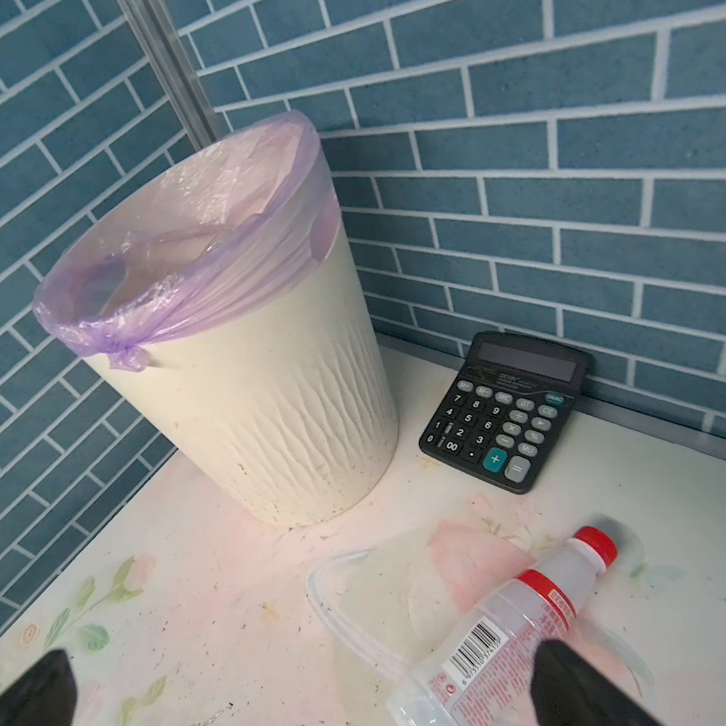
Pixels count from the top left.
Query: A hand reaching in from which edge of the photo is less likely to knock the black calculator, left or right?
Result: left
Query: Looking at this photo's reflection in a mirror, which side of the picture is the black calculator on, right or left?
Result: left
